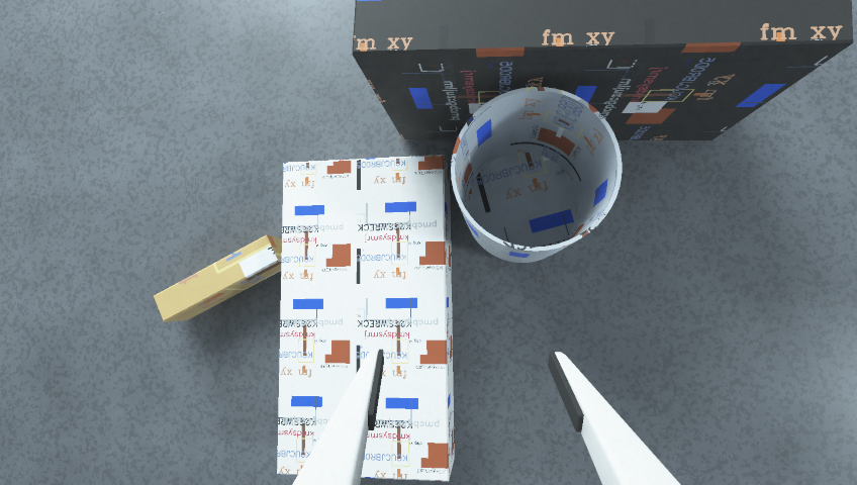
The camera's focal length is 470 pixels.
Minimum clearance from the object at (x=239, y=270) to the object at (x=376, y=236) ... 0.008 m
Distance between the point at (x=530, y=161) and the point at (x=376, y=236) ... 0.101 m
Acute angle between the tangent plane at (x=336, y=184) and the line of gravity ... 90 deg
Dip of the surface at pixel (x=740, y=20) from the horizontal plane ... 0 deg
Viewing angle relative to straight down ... 10 deg
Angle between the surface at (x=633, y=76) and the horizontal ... 90 deg
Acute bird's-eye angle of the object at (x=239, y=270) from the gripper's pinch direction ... 28 deg
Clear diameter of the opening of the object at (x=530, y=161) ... 0.064 m
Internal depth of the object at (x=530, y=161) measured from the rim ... 0.085 m
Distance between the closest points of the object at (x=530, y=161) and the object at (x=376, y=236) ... 0.008 m
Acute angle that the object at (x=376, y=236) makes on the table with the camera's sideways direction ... 89 deg
